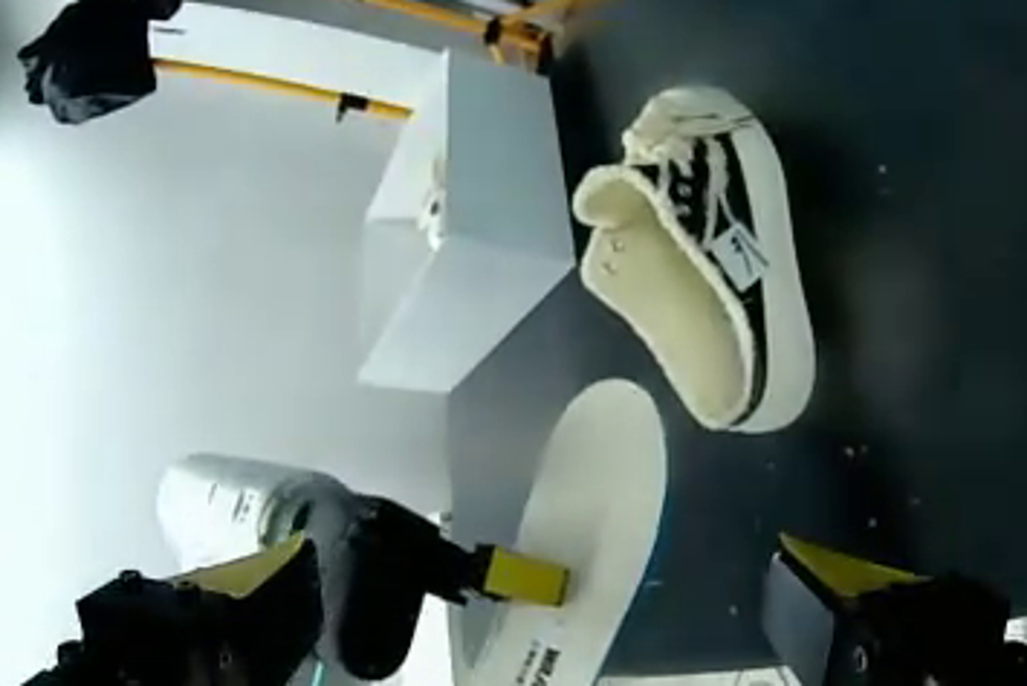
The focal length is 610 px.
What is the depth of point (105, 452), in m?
1.31
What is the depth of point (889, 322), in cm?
29.8
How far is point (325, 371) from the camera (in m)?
1.71
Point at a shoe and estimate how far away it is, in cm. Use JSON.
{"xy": [704, 261], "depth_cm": 32.6}
